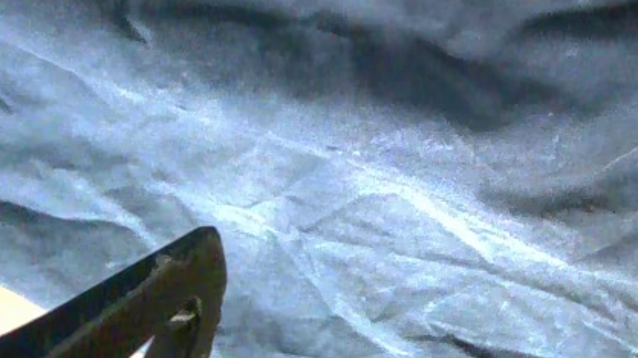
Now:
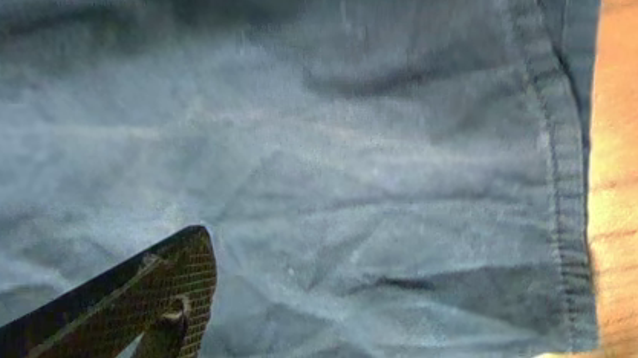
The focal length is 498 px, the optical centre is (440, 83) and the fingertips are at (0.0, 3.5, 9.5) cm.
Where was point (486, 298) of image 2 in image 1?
out of view
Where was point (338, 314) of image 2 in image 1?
[396, 349]
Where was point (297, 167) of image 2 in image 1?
[406, 211]
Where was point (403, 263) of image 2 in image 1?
[474, 329]
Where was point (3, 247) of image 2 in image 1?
[96, 181]
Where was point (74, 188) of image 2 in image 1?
[176, 153]
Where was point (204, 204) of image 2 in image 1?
[299, 212]
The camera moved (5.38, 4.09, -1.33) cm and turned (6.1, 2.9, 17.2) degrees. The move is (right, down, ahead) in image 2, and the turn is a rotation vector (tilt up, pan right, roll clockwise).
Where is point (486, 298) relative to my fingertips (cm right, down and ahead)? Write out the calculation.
Same point in image 1: out of view, so can't triangulate
Depth by eye ~ 21.1 cm
Right of the camera = (x - centre x) * depth / focal length = (486 - 440) * 21.1 / 498 = 1.9 cm
Down from the camera = (y - centre y) * depth / focal length = (298 - 83) * 21.1 / 498 = 9.1 cm
Offset = (right, down, depth) - fingertips = (1.9, 9.1, 21.1) - (0.0, 3.5, 9.5) = (1.9, 5.6, 11.6) cm
Between the fingers? no
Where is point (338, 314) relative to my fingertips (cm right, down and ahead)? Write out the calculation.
Same point in image 1: (396, 349)
Lens distortion: small
Without the rotation = (396, 349) rotated by (-6.1, -2.9, -17.2) degrees = (462, 427)
Parallax in x = 462 - 338 = 124 px
Pixels from centre = 462 - 440 = 22 px
Depth = (focal length * move right - pixels from centre * move ahead) / parallax = (498 * 5.38 - 22 * (-1.33)) / 124 = (2679.24 - (-29.26)) / 124 = 2708.5 / 124 = 21.8 cm
Right of the camera = (x - centre x) * depth / focal length = (338 - 440) * 21.8 / 498 = -4.5 cm
Down from the camera = (y - centre y) * depth / focal length = (314 - 83) * 21.8 / 498 = 10.1 cm
Offset = (right, down, depth) - fingertips = (-4.5, 10.1, 21.8) - (0.0, 3.5, 9.5) = (-4.5, 6.6, 12.3) cm
Between the fingers? no
